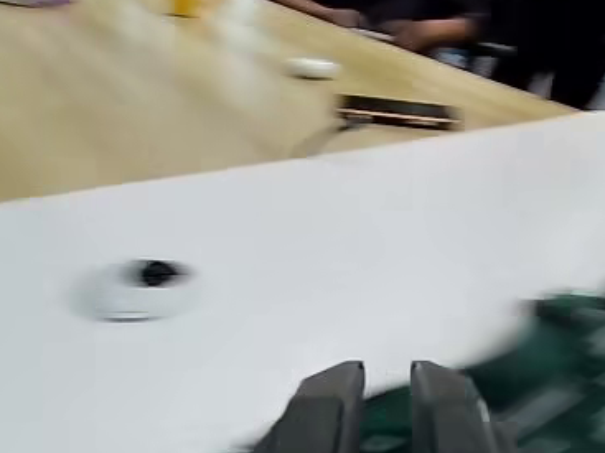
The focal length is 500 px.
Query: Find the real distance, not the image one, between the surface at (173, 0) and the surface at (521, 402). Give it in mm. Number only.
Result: 892
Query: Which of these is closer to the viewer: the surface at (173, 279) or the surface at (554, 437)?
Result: surface at (554, 437)
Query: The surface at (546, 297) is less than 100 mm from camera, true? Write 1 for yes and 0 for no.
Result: 0
